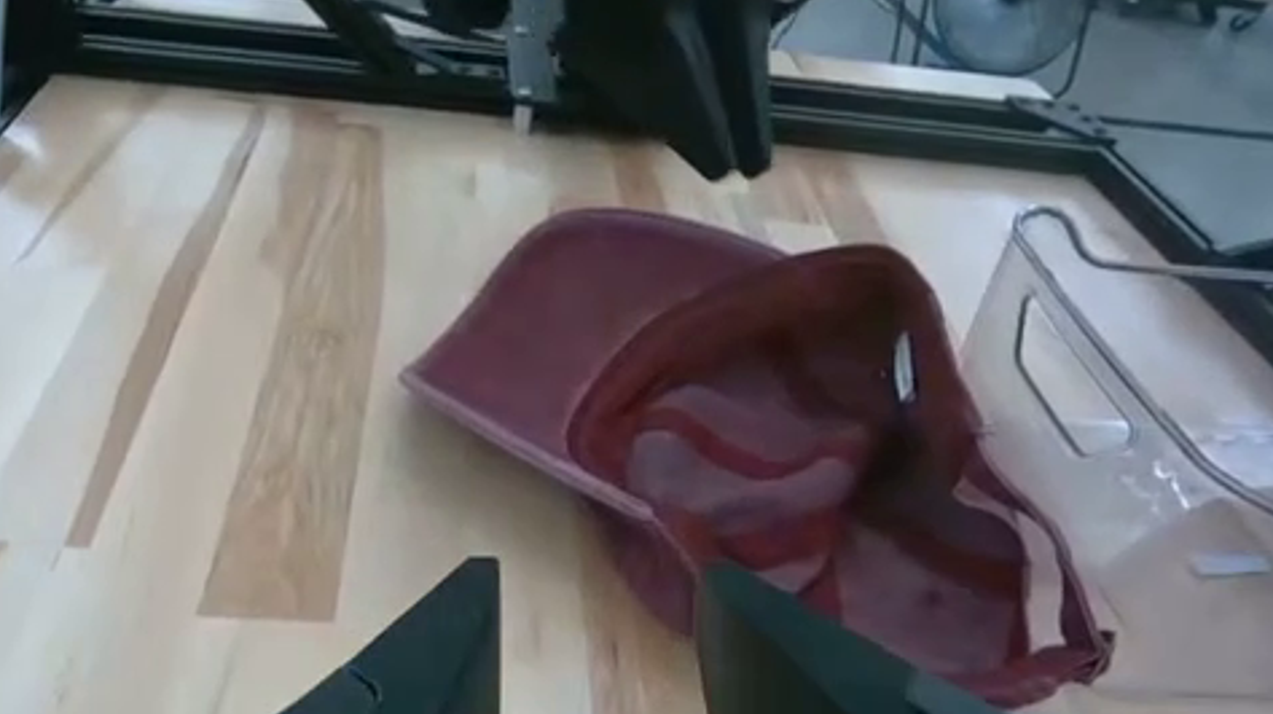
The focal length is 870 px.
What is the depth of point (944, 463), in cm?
32.8
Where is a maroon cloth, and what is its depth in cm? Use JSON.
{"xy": [664, 361], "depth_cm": 36.7}
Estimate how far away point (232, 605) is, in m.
0.296
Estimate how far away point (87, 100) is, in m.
0.535
